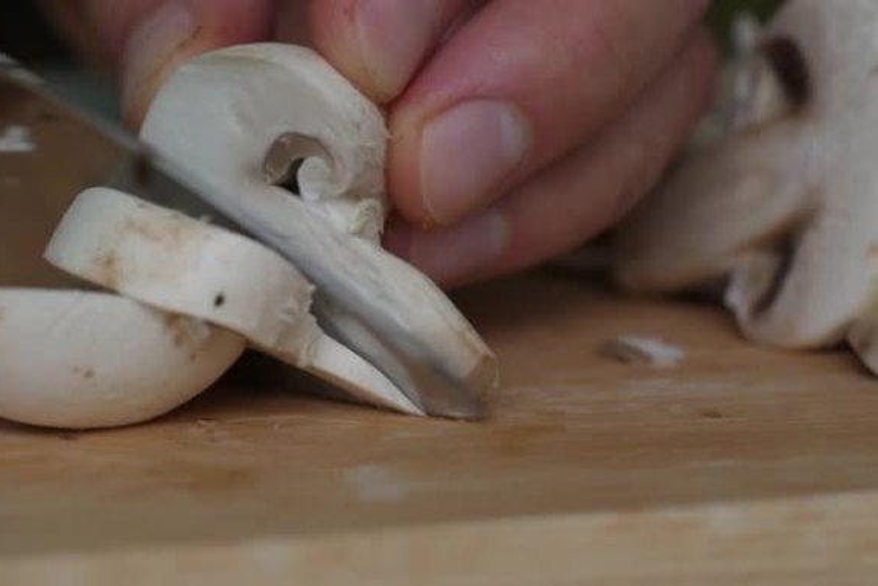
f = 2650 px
[INFO] the mushroom slice at x=210, y=285 max extent: 3.9 centimeters
[INFO] the mushroom crumb at x=642, y=350 range from camera: 29.8 centimeters
